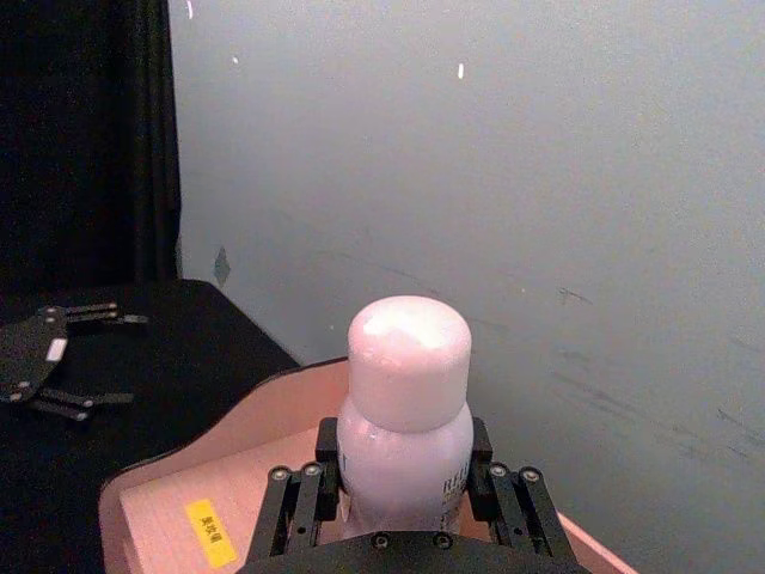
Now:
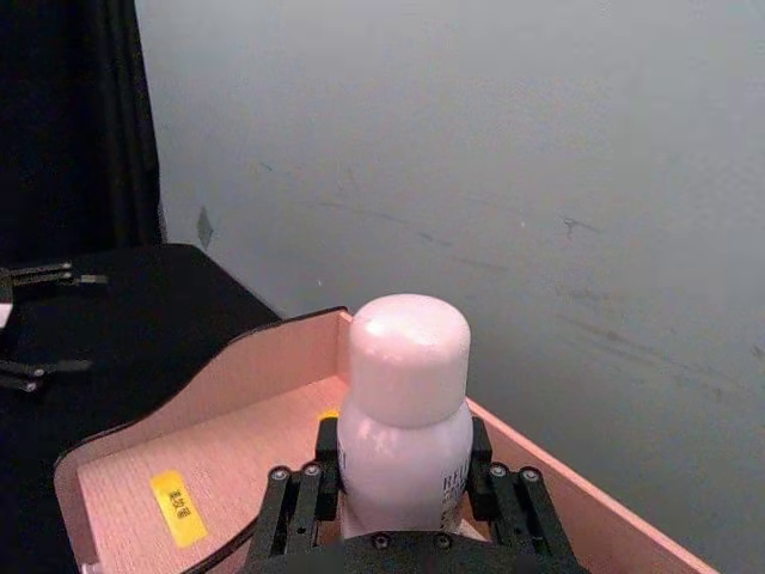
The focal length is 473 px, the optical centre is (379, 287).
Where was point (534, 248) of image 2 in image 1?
[532, 311]
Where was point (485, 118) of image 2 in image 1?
[493, 196]
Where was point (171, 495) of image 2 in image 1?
[204, 521]
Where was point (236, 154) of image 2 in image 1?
[259, 202]
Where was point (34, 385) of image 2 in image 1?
[84, 415]
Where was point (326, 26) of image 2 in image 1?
[353, 101]
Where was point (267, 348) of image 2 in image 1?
[290, 390]
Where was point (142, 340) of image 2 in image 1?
[162, 372]
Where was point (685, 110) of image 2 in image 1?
[660, 208]
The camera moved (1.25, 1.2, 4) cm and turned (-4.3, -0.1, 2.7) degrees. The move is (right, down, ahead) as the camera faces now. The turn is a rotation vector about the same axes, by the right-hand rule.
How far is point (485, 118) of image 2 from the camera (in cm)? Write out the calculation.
Match in image 1: (493, 196)
Lens distortion: small
Corrected for the turn = (493, 196) rotated by (4.3, 0.1, -2.7) degrees = (491, 153)
Disparity in y = 153 - 118 = 35 px
Pixels from centre = 153 - 287 = -134 px
Depth = (focal length * move down - pixels from centre * move ahead) / disparity = (473 * 1.2 - (-134) * 4) / 35 = (567.6 - (-536)) / 35 = 1103.6 / 35 = 31.5 cm
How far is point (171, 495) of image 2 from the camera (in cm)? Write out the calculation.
Match in image 1: (204, 521)
Lens distortion: small
Corrected for the turn = (204, 521) rotated by (4.3, 0.1, -2.7) degrees = (221, 486)
Disparity in x = 221 - 171 = 50 px
Pixels from centre = 221 - 379 = -158 px
Depth = (focal length * move right - pixels from centre * move ahead) / disparity = (473 * 1.25 - (-158) * 4) / 50 = (591.25 - (-632)) / 50 = 1223.25 / 50 = 24.5 cm
